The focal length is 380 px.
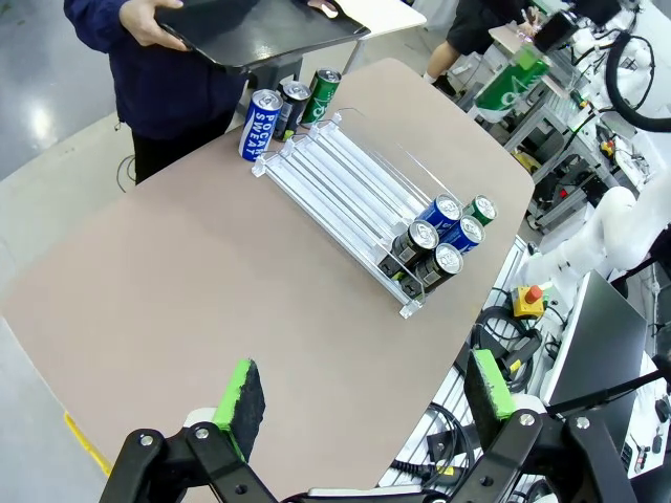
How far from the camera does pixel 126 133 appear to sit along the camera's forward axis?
1.63m

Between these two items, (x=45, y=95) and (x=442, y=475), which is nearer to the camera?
(x=442, y=475)

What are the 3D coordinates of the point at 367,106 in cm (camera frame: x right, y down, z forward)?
(7.9, -36.8, 87.9)

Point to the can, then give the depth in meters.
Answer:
(514,85), 0.438 meters

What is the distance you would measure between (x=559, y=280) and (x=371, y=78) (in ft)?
2.46

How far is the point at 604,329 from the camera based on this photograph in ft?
3.11

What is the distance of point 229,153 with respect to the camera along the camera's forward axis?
66.2 cm

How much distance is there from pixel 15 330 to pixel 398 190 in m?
0.74

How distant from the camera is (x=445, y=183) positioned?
84.6 centimetres

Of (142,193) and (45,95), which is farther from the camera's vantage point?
(45,95)

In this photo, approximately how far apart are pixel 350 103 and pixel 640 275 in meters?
3.81

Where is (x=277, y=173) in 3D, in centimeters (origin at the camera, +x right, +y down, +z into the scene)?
(-10.5, -15.1, 67.2)

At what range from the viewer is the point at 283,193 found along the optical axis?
66.4cm

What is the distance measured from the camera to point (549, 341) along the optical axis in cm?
95.1

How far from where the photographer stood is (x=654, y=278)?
3.06 meters

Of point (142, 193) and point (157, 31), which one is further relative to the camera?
point (142, 193)

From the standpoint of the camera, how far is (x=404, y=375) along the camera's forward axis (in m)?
0.59

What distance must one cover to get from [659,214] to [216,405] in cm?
96.8
